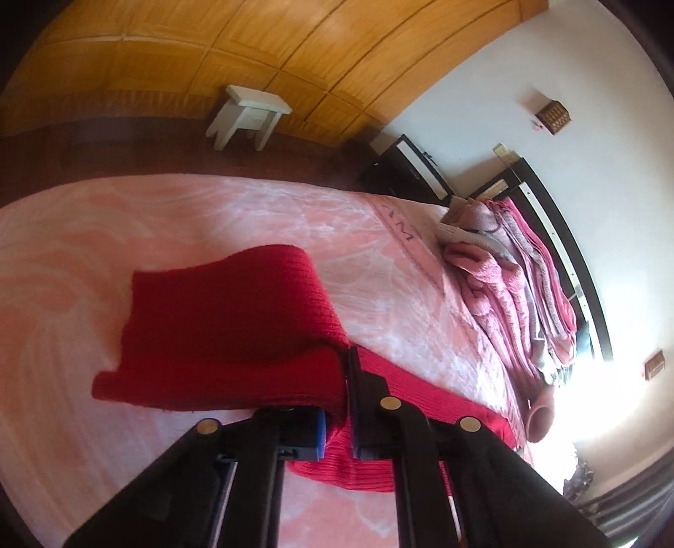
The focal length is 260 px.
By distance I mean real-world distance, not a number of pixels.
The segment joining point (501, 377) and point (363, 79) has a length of 161.9 centimeters.
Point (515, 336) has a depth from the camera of 41.3 centimeters.
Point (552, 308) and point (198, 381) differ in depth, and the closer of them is point (198, 381).
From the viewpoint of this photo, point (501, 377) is 40.7 centimeters away.
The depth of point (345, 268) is 26.2 centimeters.
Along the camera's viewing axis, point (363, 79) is 117.1 centimeters out.
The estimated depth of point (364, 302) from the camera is 24.6 centimeters.
